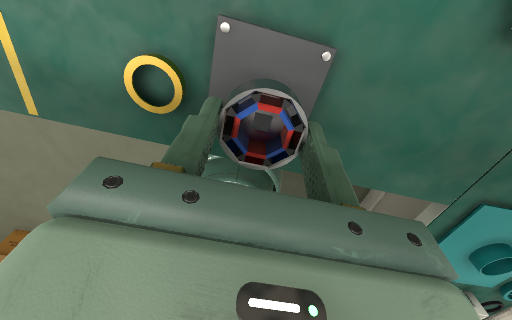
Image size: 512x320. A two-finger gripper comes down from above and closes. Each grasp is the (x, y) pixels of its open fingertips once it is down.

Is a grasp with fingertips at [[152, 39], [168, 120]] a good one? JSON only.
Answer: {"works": true}

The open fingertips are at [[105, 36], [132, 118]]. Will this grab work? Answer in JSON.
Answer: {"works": false, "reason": "slips"}

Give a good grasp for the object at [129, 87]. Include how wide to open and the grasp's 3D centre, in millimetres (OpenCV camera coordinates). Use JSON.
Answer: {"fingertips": [[128, 47], [182, 115]], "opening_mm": 80, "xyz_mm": [-104, -80, 226]}

